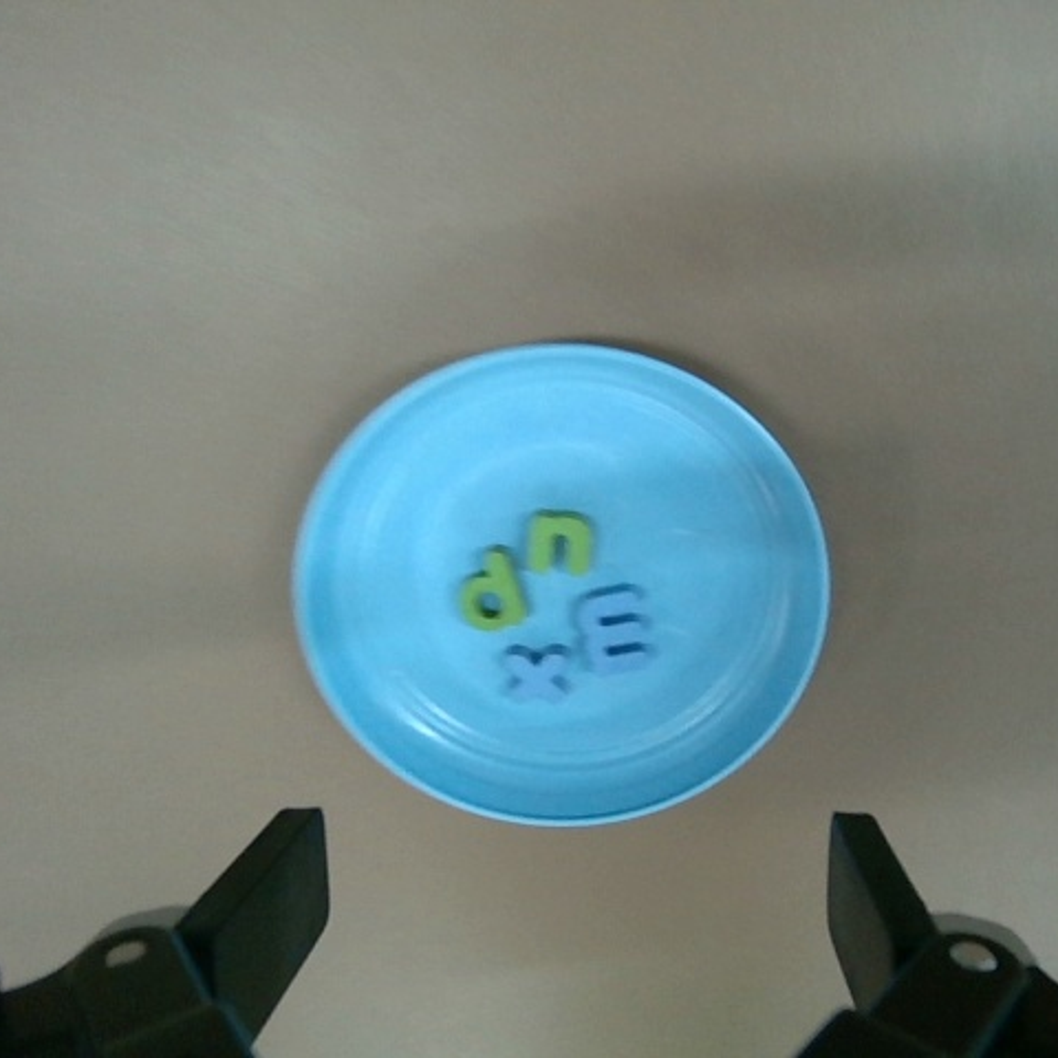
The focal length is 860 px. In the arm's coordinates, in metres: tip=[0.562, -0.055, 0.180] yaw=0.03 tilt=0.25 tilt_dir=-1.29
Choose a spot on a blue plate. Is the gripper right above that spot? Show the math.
Blue plate: at (563, 571)
Where the gripper would land: (574, 551)
Offset right in the image ~ -0.004 m
Offset up in the image ~ -0.011 m
Image right, in the arm's axes = (cos(yaw), sin(yaw)) = (cos(0.03), sin(0.03)) = (1.000, 0.030)
Image up, in the arm's axes = (-sin(yaw), cos(yaw)) = (-0.030, 1.000)
Move = offset right * image right + offset up * image up = -0.004 * (1.000, 0.030) + (-0.011) * (-0.030, 1.000) = (-0.004, -0.011) m
Target = tip + move = (0.562, -0.055) + (-0.004, -0.011) = (0.558, -0.066) m
Distance to move = sqrt((-0.004)**2 + (-0.011)**2) = 0.012 m
Lined up (within 0.02 m)? 0.012 < 0.02, so yes
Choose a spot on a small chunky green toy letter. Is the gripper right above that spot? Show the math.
Small chunky green toy letter: at (494, 605)
Where the gripper would land: (574, 551)
Offset right in the image ~ -0.032 m
Offset up in the image ~ -0.023 m
Image right, in the arm's axes = (cos(yaw), sin(yaw)) = (cos(0.03), sin(0.03)) = (1.000, 0.030)
Image up, in the arm's axes = (-sin(yaw), cos(yaw)) = (-0.030, 1.000)
Move = offset right * image right + offset up * image up = -0.032 * (1.000, 0.030) + (-0.023) * (-0.030, 1.000) = (-0.031, -0.024) m
Target = tip + move = (0.562, -0.055) + (-0.031, -0.024) = (0.531, -0.079) m
Distance to move = sqrt((-0.031)**2 + (-0.024)**2) = 0.039 m
Lined up (within 0.02 m)? 0.039 >= 0.02, so no
